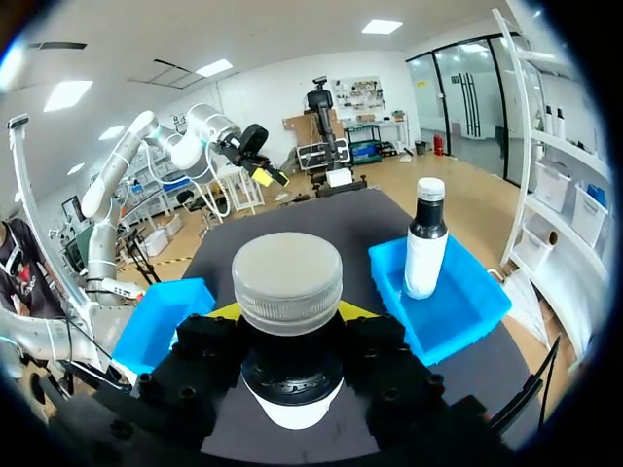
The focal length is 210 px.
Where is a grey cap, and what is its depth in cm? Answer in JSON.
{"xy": [288, 282], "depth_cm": 7.2}
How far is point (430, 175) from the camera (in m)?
2.623
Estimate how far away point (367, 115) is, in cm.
384.0
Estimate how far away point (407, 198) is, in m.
2.213
